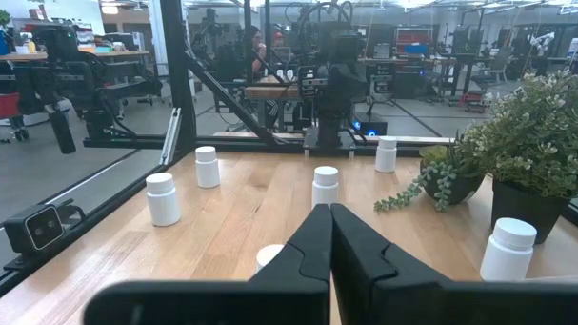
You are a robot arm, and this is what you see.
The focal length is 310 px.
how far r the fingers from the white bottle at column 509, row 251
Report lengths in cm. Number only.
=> 30.2
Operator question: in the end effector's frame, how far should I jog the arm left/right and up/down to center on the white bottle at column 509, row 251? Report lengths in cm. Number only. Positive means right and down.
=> [20.9, 13.3]
